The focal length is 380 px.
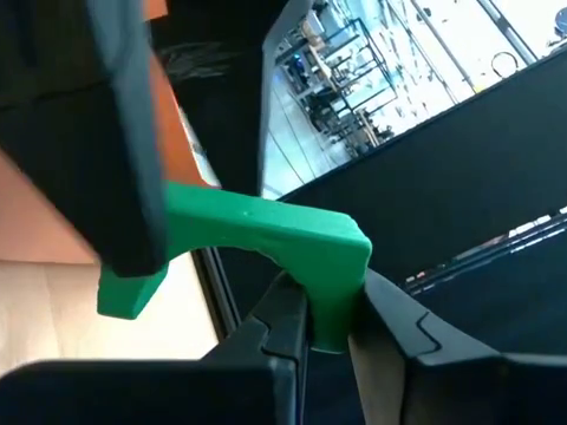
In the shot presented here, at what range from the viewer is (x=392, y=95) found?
168.79 inches

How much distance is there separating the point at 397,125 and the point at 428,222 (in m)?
3.22

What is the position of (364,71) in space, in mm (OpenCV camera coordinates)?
(956, -1668, 4496)

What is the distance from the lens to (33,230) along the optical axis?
204 millimetres

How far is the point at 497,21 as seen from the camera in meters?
3.63

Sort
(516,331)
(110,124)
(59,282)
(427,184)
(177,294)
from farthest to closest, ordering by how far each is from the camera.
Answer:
(427,184) → (516,331) → (177,294) → (59,282) → (110,124)

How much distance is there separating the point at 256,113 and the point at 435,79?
14.614 ft

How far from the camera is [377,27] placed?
14.714 ft

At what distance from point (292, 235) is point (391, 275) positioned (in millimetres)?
1221

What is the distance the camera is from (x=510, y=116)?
1196 mm

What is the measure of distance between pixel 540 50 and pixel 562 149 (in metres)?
2.96

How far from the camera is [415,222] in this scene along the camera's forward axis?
1241mm

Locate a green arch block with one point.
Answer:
(259, 230)

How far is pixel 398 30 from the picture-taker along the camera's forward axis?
4.33m

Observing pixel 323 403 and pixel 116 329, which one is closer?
pixel 116 329

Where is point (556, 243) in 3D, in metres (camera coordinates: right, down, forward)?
(0.755, 0.087, 1.039)

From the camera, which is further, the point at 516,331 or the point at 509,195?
the point at 509,195

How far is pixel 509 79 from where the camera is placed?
4.030 feet
